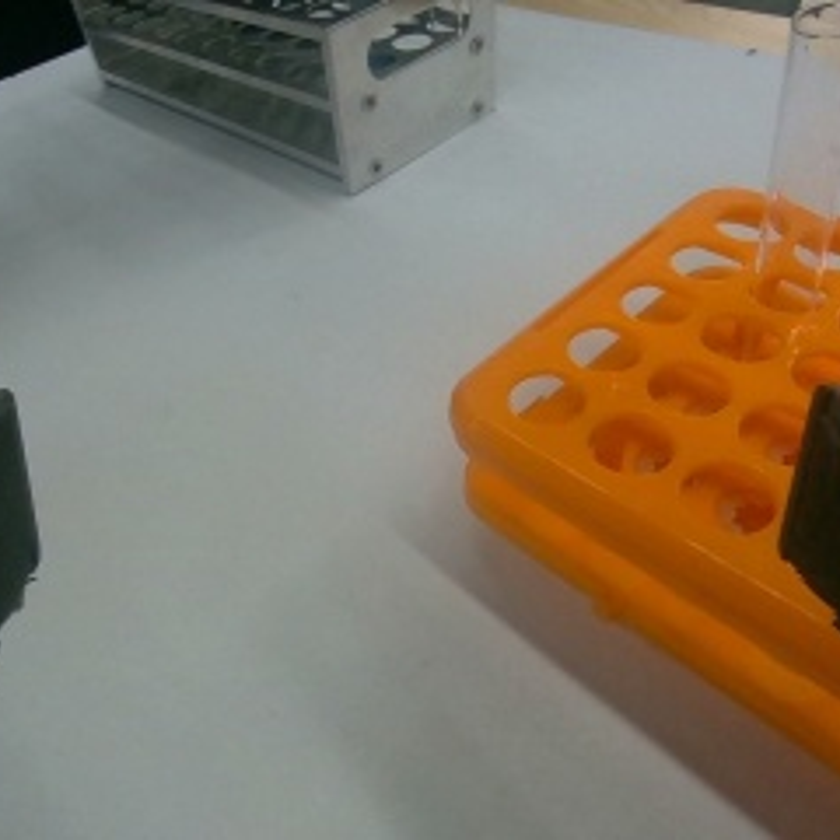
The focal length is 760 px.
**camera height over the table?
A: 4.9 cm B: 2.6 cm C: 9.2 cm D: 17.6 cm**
D

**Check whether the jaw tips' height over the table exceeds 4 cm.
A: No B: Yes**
B

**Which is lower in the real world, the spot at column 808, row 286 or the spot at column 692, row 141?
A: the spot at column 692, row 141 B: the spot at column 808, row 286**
A

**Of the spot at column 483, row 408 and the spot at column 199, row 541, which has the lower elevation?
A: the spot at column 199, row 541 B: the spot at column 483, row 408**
A

